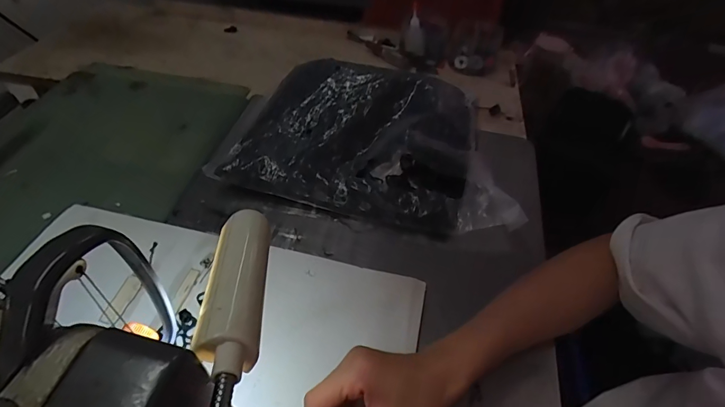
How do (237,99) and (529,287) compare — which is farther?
(237,99)

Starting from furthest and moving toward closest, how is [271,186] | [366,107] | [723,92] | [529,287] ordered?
[723,92] > [366,107] > [271,186] > [529,287]

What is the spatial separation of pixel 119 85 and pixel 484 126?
529mm

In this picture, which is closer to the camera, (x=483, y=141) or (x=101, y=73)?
(x=483, y=141)

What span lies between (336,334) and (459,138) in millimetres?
277

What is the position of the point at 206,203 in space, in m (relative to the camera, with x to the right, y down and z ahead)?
(-0.177, 0.000, 0.452)

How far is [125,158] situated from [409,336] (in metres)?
0.399

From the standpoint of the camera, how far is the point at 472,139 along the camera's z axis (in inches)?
20.24

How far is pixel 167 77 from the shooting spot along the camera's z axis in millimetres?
603

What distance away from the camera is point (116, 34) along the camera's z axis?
0.680 meters

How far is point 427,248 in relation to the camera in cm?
45.1

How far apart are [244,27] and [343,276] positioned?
550 mm

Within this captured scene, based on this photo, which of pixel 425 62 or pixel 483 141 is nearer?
pixel 483 141

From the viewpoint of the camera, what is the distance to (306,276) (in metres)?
0.397

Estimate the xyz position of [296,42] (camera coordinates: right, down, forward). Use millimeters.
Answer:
(-117, -284, 705)

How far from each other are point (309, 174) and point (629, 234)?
318 mm

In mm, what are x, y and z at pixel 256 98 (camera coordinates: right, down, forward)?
(-153, -153, 578)

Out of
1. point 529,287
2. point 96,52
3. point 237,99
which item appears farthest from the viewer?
point 96,52

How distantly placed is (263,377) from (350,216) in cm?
18.5

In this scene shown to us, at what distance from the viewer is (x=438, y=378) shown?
29.0 cm

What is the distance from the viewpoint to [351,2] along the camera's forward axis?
3.436ft

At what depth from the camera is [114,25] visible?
2.278 feet

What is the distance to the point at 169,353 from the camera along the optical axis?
128mm
